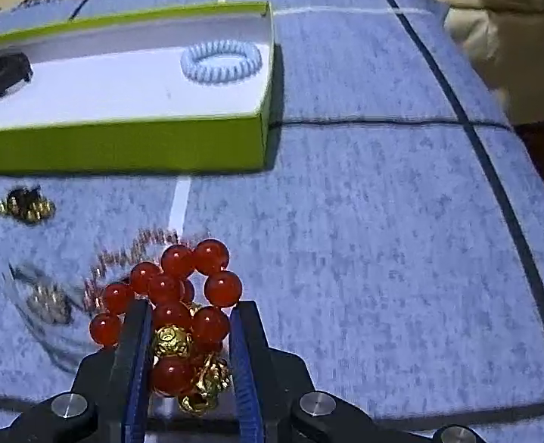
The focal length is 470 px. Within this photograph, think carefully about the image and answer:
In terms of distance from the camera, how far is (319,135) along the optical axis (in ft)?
0.811

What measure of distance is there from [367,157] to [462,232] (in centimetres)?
6.4

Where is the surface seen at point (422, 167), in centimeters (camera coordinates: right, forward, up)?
(7.7, 22.7, 2.6)

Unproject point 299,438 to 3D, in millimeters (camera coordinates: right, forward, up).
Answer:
(6, 74, -37)

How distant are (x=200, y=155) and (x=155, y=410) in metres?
0.124

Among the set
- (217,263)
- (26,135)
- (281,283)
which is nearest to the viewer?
(217,263)

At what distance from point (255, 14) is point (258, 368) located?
28.8cm

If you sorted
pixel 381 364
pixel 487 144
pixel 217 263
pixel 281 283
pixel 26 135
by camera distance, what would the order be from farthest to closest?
pixel 487 144 → pixel 26 135 → pixel 281 283 → pixel 381 364 → pixel 217 263

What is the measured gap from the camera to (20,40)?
329 millimetres

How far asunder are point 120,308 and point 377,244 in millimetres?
115

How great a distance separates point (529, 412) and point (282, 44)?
283 millimetres

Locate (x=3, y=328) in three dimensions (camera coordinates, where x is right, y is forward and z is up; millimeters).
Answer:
(-110, 168, -47)

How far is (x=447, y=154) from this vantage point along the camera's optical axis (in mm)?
233

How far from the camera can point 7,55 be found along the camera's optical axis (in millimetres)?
324

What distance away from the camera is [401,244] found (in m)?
0.195

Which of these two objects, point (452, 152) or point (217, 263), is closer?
point (217, 263)

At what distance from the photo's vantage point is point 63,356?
161 mm

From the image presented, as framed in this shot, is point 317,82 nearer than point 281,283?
No

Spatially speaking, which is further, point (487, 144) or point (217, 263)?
point (487, 144)

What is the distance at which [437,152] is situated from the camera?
0.767 ft

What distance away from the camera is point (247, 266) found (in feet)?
0.624

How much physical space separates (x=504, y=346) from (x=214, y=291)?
0.114 m

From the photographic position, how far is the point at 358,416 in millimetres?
75
